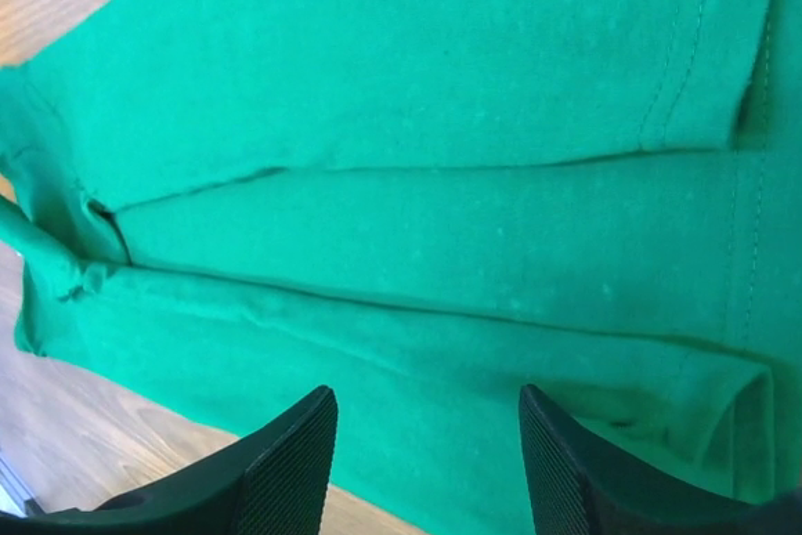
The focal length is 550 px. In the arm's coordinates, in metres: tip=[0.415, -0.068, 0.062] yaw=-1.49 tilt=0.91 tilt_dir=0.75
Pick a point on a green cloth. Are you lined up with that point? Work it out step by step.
Green cloth: at (425, 205)
Going straight down, the gripper lands at: (507, 365)
Error right in the picture: about -0.035 m
Error up in the picture: about 0.052 m
Picture right, in the arm's axes = (cos(yaw), sin(yaw)) = (cos(-1.49), sin(-1.49)) = (0.081, -0.997)
Picture up, in the arm's axes = (-sin(yaw), cos(yaw)) = (0.997, 0.081)
Move = error right * picture right + error up * picture up = -0.035 * (0.081, -0.997) + 0.052 * (0.997, 0.081) = (0.049, 0.039) m
Target = tip + move = (0.415, -0.068) + (0.049, 0.039) = (0.464, -0.029) m
Length of the move = sqrt(0.049^2 + 0.039^2) = 0.063 m
Lined up (within 0.02 m)? 0.063 >= 0.02, so no
